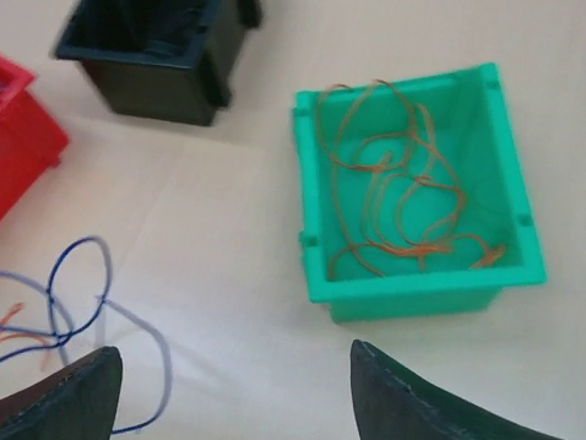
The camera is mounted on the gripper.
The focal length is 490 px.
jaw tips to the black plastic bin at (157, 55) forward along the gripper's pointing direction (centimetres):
26
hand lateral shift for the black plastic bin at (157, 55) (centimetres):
6 left
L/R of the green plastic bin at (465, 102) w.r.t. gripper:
right
